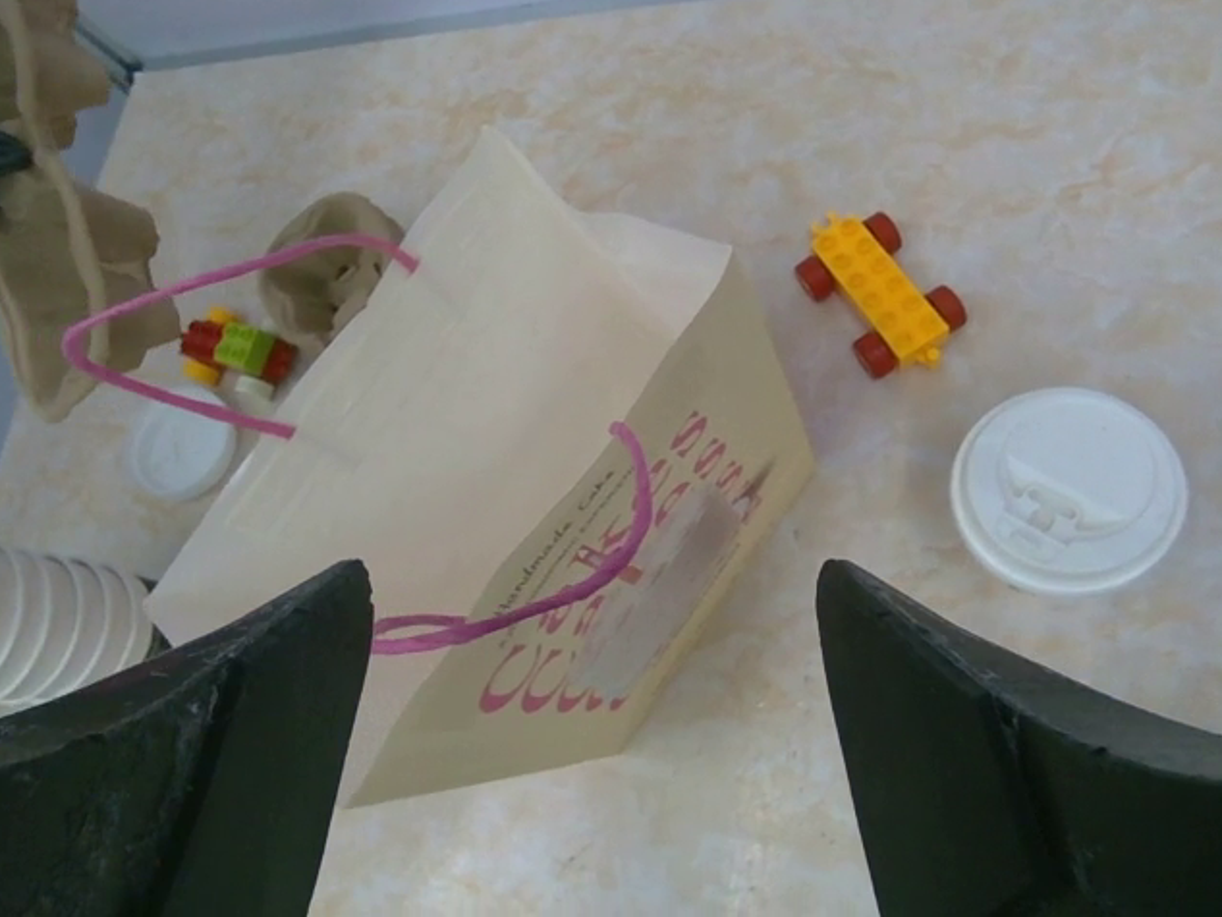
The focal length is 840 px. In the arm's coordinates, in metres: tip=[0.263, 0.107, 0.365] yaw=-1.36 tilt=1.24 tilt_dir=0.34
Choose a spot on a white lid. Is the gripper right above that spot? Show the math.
White lid: at (1068, 473)
Where the gripper would land: (828, 703)
Error right in the image: about 0.119 m
Error up in the image: about 0.081 m
Image right, in the arm's axes = (cos(yaw), sin(yaw)) = (cos(-1.36), sin(-1.36)) = (0.209, -0.978)
Image up, in the arm's axes = (-sin(yaw), cos(yaw)) = (0.978, 0.209)
Move = error right * image right + error up * image up = 0.119 * (0.209, -0.978) + 0.081 * (0.978, 0.209) = (0.104, -0.099) m
Goal = tip + move = (0.263, 0.107) + (0.104, -0.099) = (0.367, 0.008) m
Length of the move = sqrt(0.104^2 + (-0.099)^2) = 0.144 m
Lined up (within 0.02 m)? 0.144 >= 0.02, so no
